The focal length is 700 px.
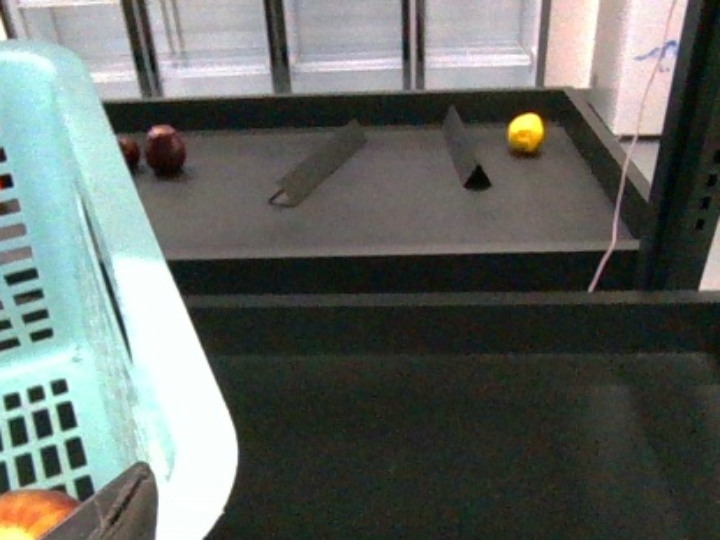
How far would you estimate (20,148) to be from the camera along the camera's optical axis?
37.2cm

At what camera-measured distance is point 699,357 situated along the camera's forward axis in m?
0.786

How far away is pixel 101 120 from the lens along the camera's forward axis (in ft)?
1.010

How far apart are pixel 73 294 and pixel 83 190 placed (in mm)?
154

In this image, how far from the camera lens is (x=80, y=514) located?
0.272ft

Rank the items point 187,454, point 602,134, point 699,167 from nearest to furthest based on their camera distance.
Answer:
point 187,454 < point 699,167 < point 602,134

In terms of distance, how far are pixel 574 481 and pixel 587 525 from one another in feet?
0.179

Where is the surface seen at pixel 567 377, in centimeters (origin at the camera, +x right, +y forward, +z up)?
(23.3, 77.1, -12.1)

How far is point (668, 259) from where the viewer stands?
79.5 centimetres

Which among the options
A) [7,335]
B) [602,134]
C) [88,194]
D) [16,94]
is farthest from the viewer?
[602,134]

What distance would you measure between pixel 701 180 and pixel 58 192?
62.6cm

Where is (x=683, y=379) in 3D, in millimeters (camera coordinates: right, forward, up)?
(361, 759, -121)

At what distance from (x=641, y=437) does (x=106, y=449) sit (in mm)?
523

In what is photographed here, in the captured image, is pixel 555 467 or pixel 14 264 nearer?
pixel 14 264

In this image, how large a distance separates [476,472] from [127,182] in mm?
481

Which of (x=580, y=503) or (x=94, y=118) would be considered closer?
(x=94, y=118)

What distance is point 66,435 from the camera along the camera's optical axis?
39.5 cm

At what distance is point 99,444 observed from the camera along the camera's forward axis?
39.0cm

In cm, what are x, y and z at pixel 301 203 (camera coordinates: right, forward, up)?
(-9.5, 118.3, 10.9)

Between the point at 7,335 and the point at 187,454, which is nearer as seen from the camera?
the point at 187,454

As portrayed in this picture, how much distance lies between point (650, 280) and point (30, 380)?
0.682 m

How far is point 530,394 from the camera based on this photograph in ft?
2.450

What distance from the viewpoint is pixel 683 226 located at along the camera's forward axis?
2.498 ft
